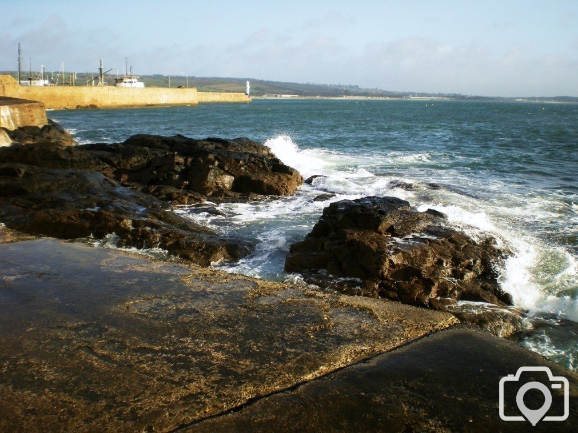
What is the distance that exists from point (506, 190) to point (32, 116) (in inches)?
719

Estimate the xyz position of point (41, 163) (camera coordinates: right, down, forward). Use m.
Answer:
(-5.61, -1.20, 10.89)

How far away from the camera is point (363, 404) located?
2.77 meters

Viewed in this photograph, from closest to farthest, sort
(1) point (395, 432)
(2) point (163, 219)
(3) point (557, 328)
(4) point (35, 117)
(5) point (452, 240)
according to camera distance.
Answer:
(1) point (395, 432) → (3) point (557, 328) → (5) point (452, 240) → (2) point (163, 219) → (4) point (35, 117)

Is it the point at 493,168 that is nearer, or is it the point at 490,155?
the point at 493,168

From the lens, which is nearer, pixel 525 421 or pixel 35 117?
pixel 525 421

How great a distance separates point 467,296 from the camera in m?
5.38

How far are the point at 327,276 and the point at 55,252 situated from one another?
10.5 feet

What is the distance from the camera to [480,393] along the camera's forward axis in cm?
298

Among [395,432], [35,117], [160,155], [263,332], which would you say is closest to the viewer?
[395,432]

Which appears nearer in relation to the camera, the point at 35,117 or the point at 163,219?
the point at 163,219

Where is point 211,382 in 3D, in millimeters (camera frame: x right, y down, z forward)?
(-471, 1013, 2931)

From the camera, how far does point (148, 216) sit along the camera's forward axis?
7604mm

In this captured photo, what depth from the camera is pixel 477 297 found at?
5.35 m

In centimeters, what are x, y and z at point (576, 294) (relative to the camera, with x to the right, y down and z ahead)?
(346, 94, 577)

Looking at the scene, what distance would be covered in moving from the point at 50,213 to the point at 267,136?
21136mm

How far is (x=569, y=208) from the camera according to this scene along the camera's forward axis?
10.6 m

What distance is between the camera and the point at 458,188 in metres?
12.8

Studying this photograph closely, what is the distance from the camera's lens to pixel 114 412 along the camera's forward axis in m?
2.61

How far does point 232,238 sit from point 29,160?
6.48m

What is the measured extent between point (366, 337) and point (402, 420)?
1019mm

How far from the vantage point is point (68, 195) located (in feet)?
26.9

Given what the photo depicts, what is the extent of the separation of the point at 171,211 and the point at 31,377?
6384 mm
